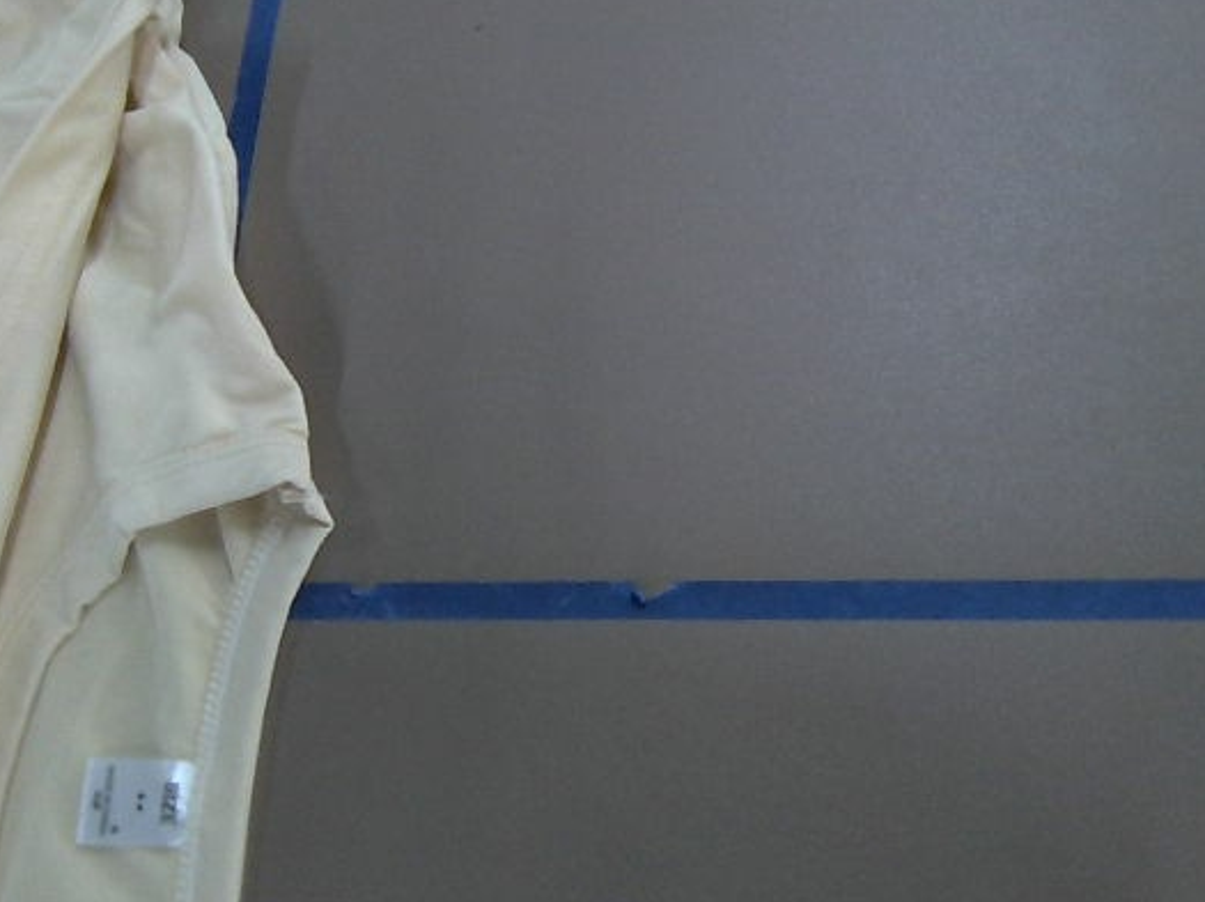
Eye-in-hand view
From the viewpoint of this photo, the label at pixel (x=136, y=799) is 26.1 centimeters away.
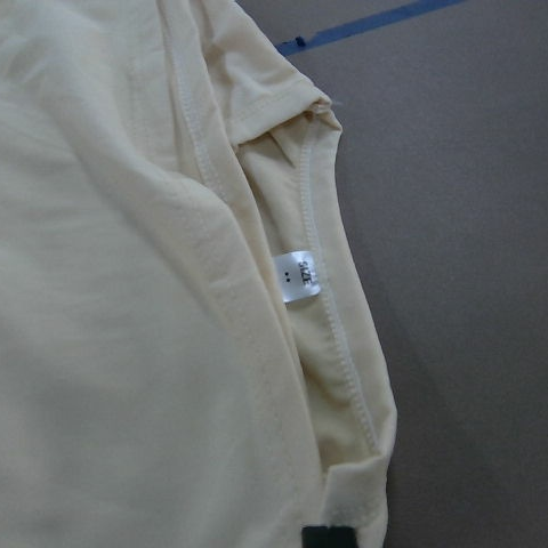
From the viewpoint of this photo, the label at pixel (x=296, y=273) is 21.1 centimeters away.
